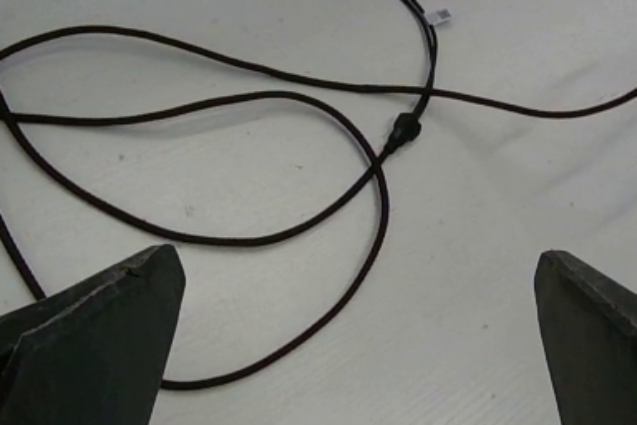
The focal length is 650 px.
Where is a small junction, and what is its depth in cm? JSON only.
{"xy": [405, 131], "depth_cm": 39.7}
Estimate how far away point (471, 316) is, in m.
0.373
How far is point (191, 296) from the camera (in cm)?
32.5
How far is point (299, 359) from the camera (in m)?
0.332
